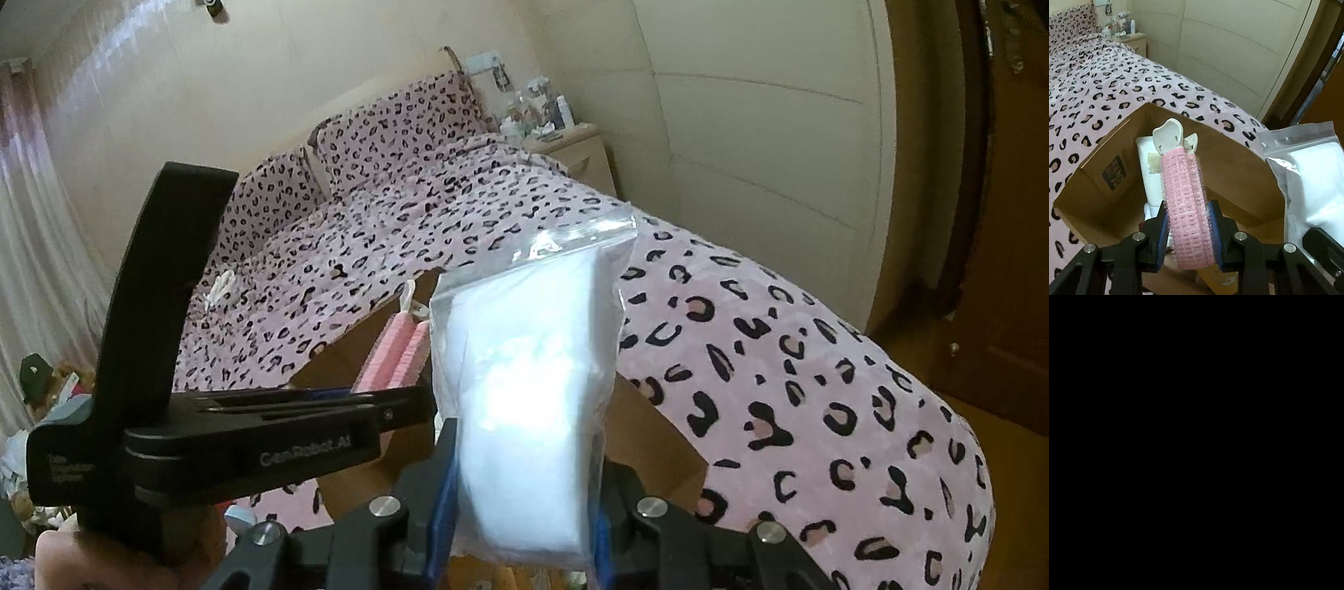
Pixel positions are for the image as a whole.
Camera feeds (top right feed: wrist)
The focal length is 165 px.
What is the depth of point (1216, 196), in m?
0.245
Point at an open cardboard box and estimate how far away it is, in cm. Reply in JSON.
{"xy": [1237, 157], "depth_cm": 17.9}
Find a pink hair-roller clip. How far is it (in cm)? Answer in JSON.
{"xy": [1187, 200], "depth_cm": 9.7}
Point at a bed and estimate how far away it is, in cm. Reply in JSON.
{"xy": [1060, 103], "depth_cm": 38.8}
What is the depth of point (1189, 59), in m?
1.083
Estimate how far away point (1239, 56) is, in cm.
79.7
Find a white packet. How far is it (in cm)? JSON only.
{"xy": [1324, 188], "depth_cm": 7.7}
